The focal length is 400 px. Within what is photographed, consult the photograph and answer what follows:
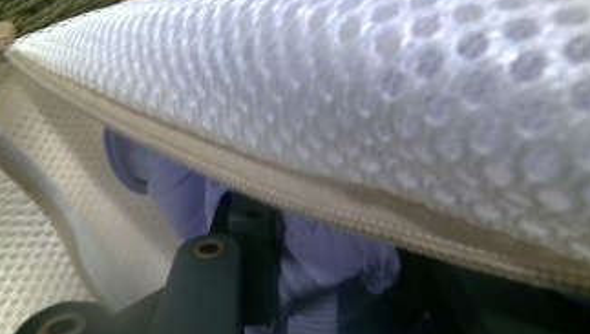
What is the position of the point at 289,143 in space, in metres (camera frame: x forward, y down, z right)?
(0.067, -0.004, -0.001)

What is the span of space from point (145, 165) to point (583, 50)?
11.0 centimetres

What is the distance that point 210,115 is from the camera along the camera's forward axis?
0.073 m

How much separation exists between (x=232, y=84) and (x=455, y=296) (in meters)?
0.051

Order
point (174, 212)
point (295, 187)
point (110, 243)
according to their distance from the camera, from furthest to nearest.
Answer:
point (110, 243) > point (174, 212) > point (295, 187)

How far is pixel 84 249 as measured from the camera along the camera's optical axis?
0.131m

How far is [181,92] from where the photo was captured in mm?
74

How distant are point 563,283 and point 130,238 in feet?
0.386

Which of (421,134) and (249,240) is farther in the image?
(249,240)

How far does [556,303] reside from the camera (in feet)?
0.203

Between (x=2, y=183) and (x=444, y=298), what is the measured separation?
0.149m

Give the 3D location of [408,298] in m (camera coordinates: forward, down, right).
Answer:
(0.082, 0.027, 0.023)

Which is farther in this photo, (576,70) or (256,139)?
(256,139)

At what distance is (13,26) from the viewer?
0.613 feet

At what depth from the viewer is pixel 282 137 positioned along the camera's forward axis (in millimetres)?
67

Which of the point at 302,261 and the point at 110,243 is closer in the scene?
the point at 302,261

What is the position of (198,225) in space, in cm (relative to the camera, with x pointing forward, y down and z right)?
(10.8, 1.6, -2.7)

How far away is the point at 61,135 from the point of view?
0.492 ft

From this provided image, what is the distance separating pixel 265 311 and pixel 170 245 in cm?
5.3

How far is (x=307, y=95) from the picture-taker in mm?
63

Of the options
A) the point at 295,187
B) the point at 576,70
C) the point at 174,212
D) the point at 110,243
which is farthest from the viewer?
the point at 110,243

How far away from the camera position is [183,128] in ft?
0.251
